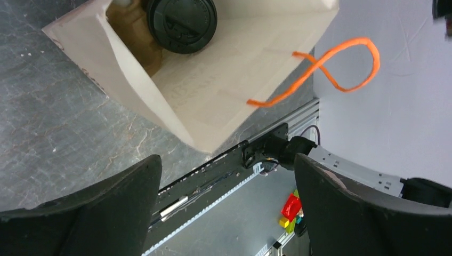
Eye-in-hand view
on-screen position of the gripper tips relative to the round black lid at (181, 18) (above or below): below
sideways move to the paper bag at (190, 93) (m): 0.040 to the left
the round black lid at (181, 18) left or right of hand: left
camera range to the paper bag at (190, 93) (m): 0.255
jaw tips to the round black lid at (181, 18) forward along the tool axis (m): 0.212
